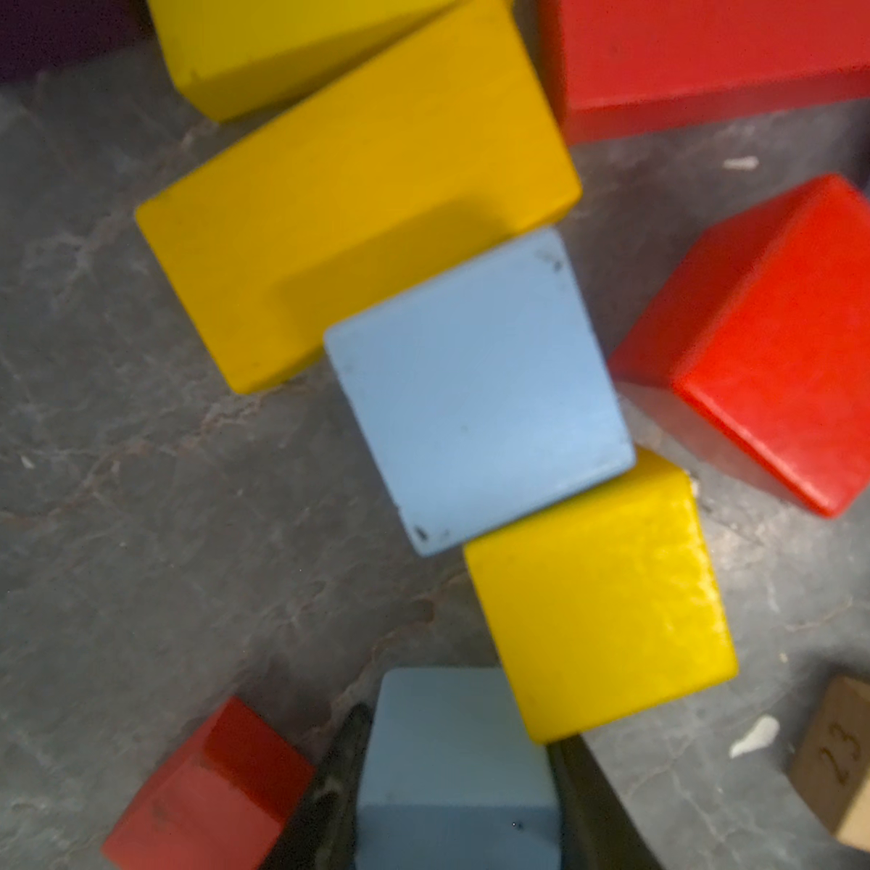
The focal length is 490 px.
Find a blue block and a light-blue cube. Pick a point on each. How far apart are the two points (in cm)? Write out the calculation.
Blue block: at (471, 367), depth ≈ 5.9 cm
Light-blue cube: at (457, 789), depth ≈ 7.2 cm
Difference in the image plane ≈ 5.7 cm
Depth difference = 7.2 - 5.9 = 1.3 cm
Straight-line distance = √(difference in the image plane² + depth difference²) = √(5.7² + 1.3²) = 5.8 cm
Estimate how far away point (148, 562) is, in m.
0.094
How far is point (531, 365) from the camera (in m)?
0.059
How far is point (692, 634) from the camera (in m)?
0.065
